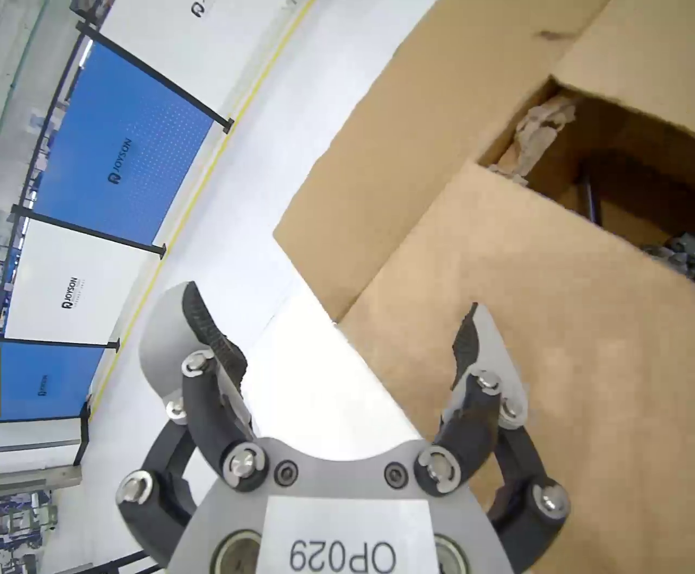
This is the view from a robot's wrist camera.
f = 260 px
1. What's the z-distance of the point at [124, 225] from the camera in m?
2.25
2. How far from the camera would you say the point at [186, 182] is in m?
2.35
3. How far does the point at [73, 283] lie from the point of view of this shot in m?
2.25
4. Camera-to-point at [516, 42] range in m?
0.13
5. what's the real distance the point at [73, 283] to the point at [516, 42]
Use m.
3.30
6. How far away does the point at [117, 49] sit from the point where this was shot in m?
1.59
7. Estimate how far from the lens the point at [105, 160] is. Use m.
1.92
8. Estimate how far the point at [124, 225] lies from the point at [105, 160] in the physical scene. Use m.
0.56
